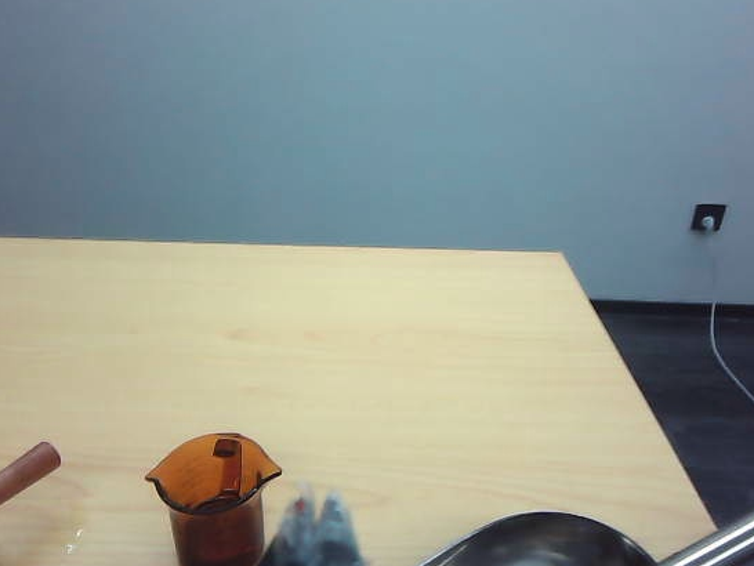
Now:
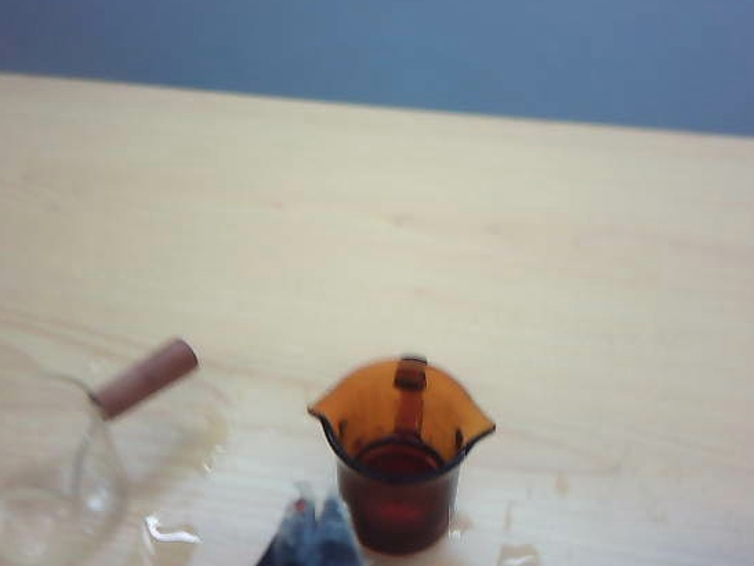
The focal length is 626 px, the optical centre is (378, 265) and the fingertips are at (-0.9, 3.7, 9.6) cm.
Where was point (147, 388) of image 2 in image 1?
[18, 481]
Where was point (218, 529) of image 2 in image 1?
out of view
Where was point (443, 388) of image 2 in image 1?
[248, 449]
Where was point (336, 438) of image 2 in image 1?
[169, 496]
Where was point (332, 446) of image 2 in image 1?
[165, 502]
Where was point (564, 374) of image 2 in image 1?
[355, 439]
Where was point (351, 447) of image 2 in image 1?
[183, 502]
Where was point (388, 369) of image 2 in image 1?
[209, 442]
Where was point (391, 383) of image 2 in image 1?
[211, 452]
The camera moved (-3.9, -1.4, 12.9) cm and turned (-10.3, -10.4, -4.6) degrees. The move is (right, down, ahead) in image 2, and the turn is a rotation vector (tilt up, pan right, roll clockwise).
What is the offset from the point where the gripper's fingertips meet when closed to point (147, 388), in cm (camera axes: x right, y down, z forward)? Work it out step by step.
In image 1: (18, 481)
Lens distortion: small
Corrected for the turn = (18, 481) rotated by (10.3, 10.4, 4.6) degrees = (157, 328)
Shift in y = 328 - 388 = -60 px
Pixels from centre = 328 - 265 = 63 px
Depth = (focal length * move down - pixels from centre * move ahead) / shift = (626 * (-1.4) - 63 * 12.9) / (-60) = (-876.4 - 812.7) / (-60) = -1689.1 / (-60) = 28.2 cm
Right of the camera = (x - centre x) * depth / focal length = (147 - 378) * 28.2 / 626 = -10.4 cm
Down from the camera = (y - centre y) * depth / focal length = (388 - 265) * 28.2 / 626 = 5.5 cm
From the fingertips = (right, down, depth) - fingertips = (-10.4, 5.5, 28.2) - (-0.9, 3.7, 9.6) = (-9.5, 1.8, 18.6) cm
Between the fingers? no
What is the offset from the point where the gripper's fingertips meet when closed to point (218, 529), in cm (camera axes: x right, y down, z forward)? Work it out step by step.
In image 1: out of view, so can't triangulate
Depth by eye ~ 26.8 cm
Right of the camera = (x - centre x) * depth / focal length = (218 - 378) * 26.8 / 626 = -6.8 cm
Down from the camera = (y - centre y) * depth / focal length = (529 - 265) * 26.8 / 626 = 11.3 cm
From the fingertips = (right, down, depth) - fingertips = (-6.8, 11.3, 26.8) - (-0.9, 3.7, 9.6) = (-5.9, 7.6, 17.2) cm
Between the fingers? no
